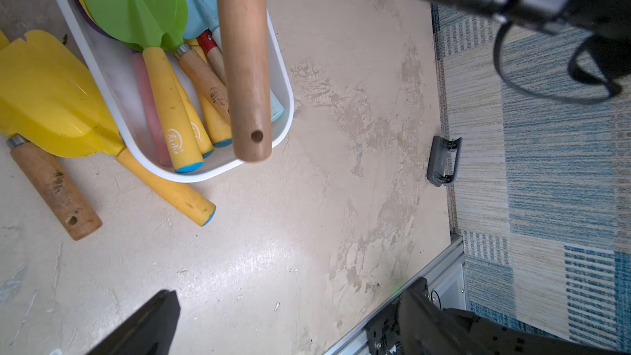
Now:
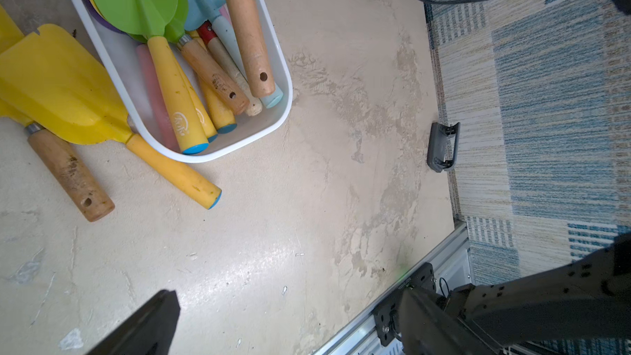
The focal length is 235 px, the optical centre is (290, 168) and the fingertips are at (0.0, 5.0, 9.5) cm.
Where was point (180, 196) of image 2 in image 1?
[172, 211]
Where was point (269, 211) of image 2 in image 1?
[264, 226]
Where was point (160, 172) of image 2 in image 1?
[152, 187]
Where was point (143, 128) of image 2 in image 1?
[133, 148]
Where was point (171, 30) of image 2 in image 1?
[168, 39]
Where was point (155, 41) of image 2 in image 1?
[151, 51]
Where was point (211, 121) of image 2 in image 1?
[207, 135]
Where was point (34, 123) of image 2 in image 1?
[18, 136]
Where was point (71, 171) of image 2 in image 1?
[57, 187]
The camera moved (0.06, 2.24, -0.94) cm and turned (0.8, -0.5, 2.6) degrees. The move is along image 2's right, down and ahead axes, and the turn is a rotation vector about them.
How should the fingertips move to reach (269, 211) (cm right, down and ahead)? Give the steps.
Same point in image 1: (264, 226)
Lens distortion: small, but non-square pixels can throw off triangulation
Depth by eye ~ 32.1 cm
Right of the camera ~ -2.9 cm
Down from the camera ~ 5.5 cm
From the fingertips = (right, down, depth) - fingertips = (-2.9, 5.5, 32.1) - (0.0, 5.0, 9.5) = (-2.9, 0.5, 22.6) cm
Is that point where the fingertips would close? no
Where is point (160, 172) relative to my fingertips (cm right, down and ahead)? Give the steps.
Same point in image 1: (152, 187)
Lens distortion: small
Corrected for the turn = (152, 187) rotated by (-0.8, 0.5, -2.6) degrees = (156, 196)
Shift in y = 196 - 172 = 24 px
Pixels from centre = 196 - 168 = 28 px
Depth = (focal length * move down - pixels from centre * move ahead) / shift = (235 * 2.24 - 28 * (-0.94)) / 24 = (526.4 - (-26.32)) / 24 = 552.72 / 24 = 23.0 cm
Right of the camera = (x - centre x) * depth / focal length = (160 - 290) * 23.0 / 235 = -12.7 cm
Down from the camera = (y - centre y) * depth / focal length = (172 - 168) * 23.0 / 235 = 0.4 cm
From the fingertips = (right, down, depth) - fingertips = (-12.7, 0.4, 23.0) - (0.0, 5.0, 9.5) = (-12.7, -4.6, 13.5) cm
Is that point where the fingertips would close? no
